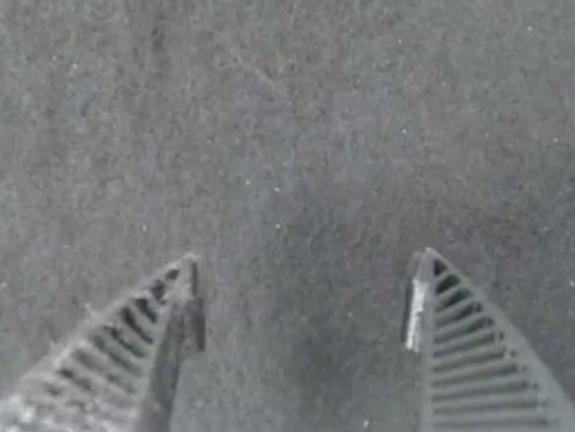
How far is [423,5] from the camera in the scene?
158mm

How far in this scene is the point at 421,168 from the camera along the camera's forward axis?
0.506 feet

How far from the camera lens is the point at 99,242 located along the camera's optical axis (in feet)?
0.503

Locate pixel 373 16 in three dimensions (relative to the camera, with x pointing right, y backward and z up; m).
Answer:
(0.021, -0.158, 0.048)

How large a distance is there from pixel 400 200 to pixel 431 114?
0.022 metres

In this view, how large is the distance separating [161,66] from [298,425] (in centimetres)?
8.9

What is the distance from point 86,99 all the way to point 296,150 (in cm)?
5.3

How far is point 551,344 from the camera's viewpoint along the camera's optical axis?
14.9cm

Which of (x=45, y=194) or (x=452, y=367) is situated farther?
(x=45, y=194)

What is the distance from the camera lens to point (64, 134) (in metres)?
0.157

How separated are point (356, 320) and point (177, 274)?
0.047 m

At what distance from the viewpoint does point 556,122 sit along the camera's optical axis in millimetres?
155

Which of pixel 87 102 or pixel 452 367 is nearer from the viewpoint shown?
pixel 452 367

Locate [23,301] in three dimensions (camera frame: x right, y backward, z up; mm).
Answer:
(-61, -152, -20)

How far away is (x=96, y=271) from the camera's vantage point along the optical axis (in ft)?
0.501

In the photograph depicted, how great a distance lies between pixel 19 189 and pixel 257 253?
0.059 metres

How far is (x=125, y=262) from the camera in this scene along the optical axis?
153 millimetres

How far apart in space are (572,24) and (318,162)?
2.69 inches

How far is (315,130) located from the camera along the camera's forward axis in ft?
0.510

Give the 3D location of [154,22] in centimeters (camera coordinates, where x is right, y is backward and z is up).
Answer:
(-3.3, -15.9, 4.7)
